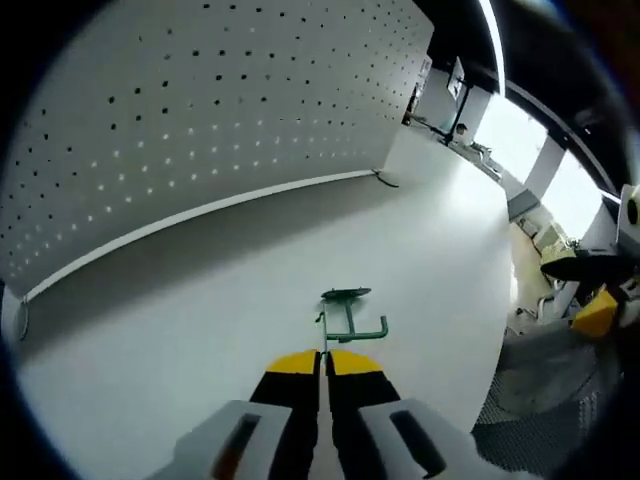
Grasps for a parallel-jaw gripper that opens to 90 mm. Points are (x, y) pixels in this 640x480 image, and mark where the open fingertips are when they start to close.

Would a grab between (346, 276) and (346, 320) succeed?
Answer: Yes

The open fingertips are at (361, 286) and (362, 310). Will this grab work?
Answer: Yes

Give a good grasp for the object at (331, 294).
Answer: [[341, 285], [346, 310]]

